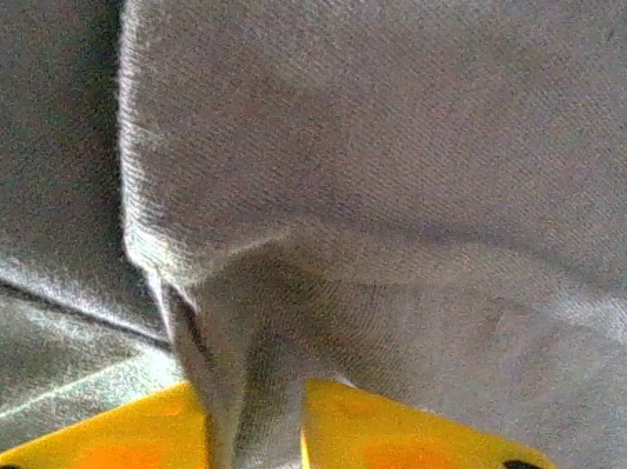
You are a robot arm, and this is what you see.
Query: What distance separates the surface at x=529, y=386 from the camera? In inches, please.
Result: 5.3 inches from the camera.
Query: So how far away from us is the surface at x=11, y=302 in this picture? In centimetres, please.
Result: Around 7.2 centimetres.
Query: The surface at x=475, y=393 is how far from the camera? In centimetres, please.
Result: It's 12.6 centimetres away.
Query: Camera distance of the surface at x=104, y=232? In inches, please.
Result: About 3.0 inches from the camera.
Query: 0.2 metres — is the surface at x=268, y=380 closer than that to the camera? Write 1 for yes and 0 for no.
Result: 1
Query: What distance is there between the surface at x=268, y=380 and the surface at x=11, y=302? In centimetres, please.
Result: The distance is about 4.4 centimetres.
